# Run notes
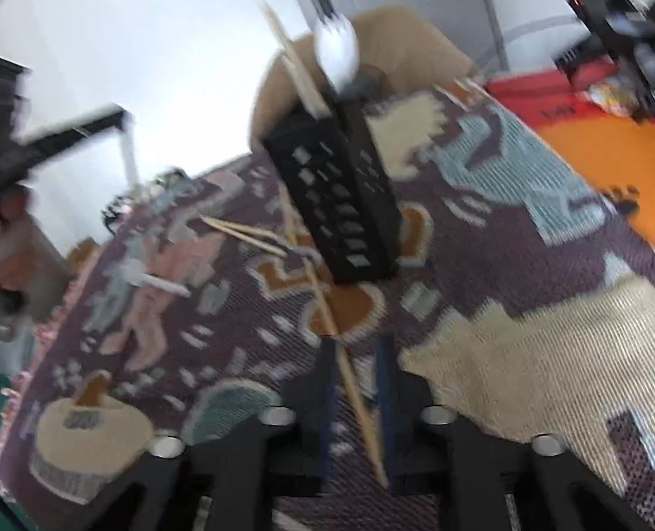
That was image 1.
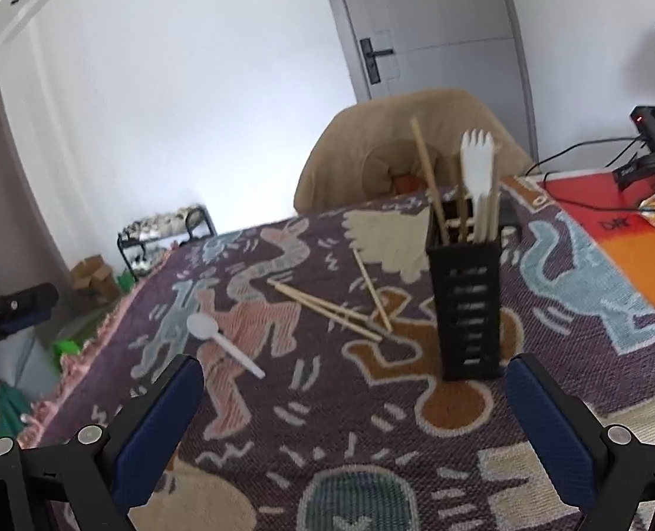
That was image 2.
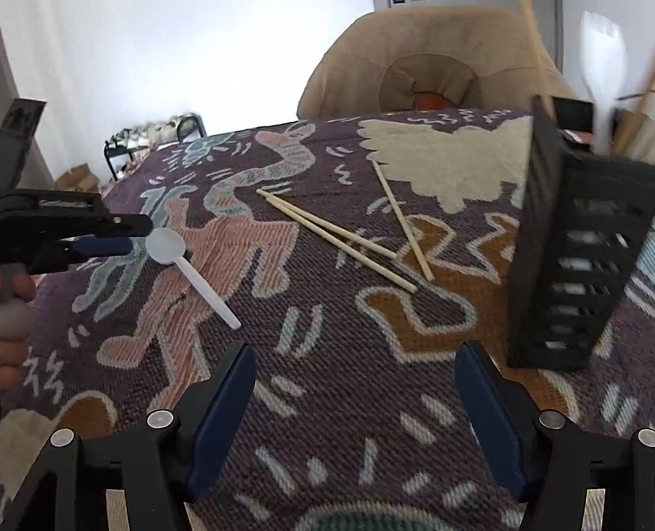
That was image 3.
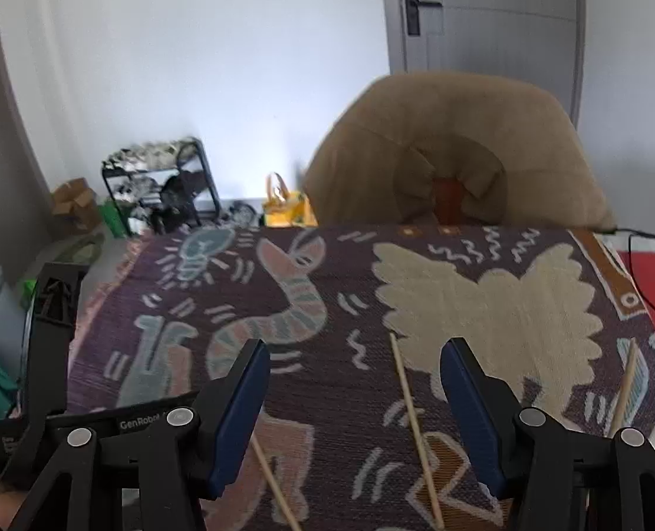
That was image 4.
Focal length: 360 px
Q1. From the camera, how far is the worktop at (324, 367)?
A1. 32.8 cm

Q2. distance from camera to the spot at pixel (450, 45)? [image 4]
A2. 125.2 cm

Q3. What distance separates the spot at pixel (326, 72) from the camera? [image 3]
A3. 67.6 cm

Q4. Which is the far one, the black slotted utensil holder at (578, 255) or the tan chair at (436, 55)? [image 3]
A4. the tan chair

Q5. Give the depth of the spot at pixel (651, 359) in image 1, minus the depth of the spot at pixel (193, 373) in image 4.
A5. -22.2 cm

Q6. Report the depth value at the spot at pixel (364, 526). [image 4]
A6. 21.0 cm

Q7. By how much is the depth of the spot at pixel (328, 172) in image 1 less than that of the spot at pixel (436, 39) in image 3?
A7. 38.1 cm

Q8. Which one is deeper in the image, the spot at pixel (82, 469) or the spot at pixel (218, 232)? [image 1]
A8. the spot at pixel (218, 232)

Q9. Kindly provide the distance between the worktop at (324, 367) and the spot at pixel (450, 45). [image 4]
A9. 146.0 cm

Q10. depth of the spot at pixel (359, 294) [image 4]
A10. 39.4 cm

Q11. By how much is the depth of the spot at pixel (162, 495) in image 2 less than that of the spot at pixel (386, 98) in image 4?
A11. 38.2 cm

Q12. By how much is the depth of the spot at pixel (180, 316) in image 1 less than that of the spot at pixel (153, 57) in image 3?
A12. 127.0 cm

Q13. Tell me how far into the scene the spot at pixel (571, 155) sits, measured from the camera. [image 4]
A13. 45.0 cm

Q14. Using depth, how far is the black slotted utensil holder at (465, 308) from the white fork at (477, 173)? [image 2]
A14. 10.1 cm

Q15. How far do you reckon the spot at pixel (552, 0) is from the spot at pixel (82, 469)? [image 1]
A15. 146.4 cm

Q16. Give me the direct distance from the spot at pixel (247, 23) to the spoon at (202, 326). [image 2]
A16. 168.7 cm

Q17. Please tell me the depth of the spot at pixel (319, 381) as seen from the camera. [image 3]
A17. 18.9 cm

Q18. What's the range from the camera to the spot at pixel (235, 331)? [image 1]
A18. 26.9 cm

